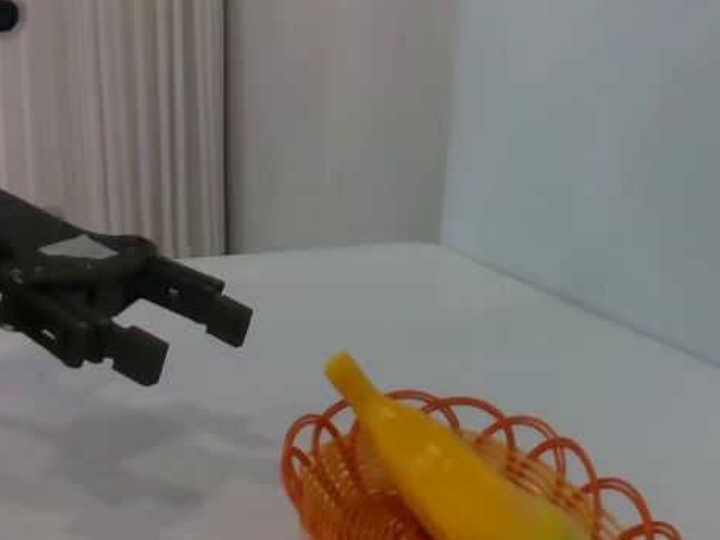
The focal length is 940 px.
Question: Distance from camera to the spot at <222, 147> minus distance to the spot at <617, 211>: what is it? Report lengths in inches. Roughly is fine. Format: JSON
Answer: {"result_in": 38}

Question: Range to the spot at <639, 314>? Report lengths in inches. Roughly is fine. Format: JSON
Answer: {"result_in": 27}

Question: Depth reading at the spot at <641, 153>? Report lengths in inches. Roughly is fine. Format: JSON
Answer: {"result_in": 26}

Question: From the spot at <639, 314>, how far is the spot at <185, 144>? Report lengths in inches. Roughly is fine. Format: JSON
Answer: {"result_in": 43}

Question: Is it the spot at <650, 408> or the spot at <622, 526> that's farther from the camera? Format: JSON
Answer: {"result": "spot at <650, 408>"}

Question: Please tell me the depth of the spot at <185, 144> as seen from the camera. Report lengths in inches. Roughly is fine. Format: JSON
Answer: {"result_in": 64}

